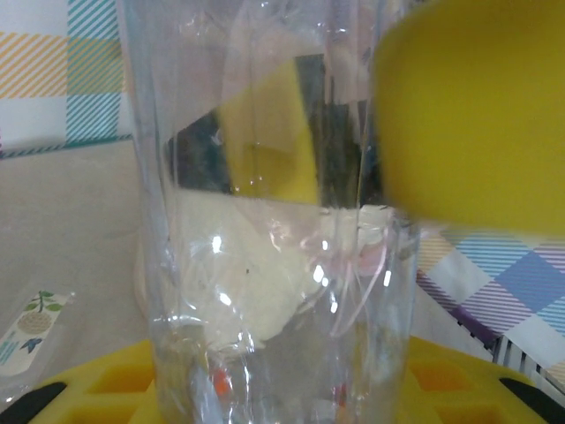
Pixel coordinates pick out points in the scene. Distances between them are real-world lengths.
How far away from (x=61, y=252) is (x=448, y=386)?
46.5cm

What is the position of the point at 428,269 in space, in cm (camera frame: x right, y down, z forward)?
(31.4, 11.8, 71.8)

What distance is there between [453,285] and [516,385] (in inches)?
28.34

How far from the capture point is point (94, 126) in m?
0.580

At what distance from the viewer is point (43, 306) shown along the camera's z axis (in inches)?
12.36

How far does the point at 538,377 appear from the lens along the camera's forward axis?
2.021ft

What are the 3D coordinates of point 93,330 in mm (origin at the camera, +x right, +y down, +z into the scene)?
(-200, 127, 372)

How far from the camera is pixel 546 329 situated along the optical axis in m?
0.617

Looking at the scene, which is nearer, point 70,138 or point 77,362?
point 77,362

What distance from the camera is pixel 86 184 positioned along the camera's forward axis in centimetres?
51.2

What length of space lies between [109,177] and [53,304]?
10.52 inches

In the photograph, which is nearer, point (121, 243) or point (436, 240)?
point (121, 243)

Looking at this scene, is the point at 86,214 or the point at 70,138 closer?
the point at 86,214

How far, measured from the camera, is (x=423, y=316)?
23.98 inches

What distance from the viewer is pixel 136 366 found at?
6.8 centimetres

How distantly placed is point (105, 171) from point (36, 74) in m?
0.156

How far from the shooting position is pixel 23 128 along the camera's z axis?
0.497 m
